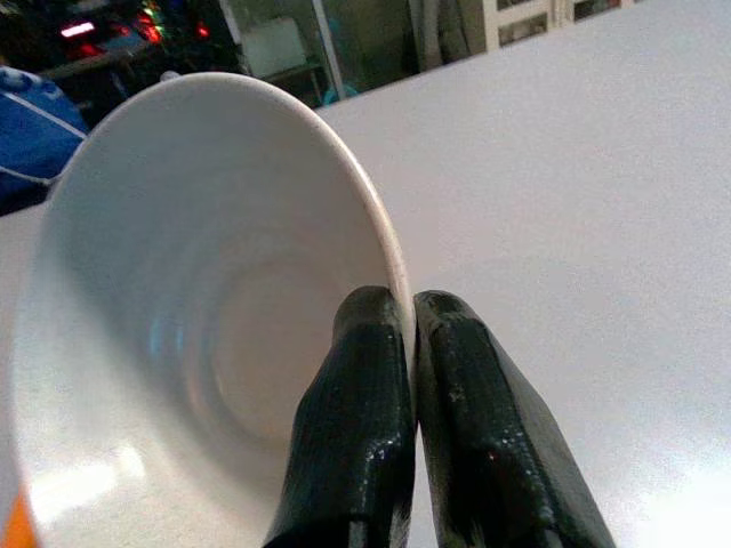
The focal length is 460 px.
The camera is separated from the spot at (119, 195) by 15.2 centimeters.
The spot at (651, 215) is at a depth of 28.6 centimeters.
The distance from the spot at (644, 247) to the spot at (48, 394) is 29.6 centimeters.
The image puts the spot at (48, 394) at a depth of 15.9 centimeters.
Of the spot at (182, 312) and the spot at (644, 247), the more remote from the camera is the spot at (644, 247).
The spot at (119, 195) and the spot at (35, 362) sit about 6.5 centimeters from each other.
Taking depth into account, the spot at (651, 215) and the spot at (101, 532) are 31.8 centimeters apart.
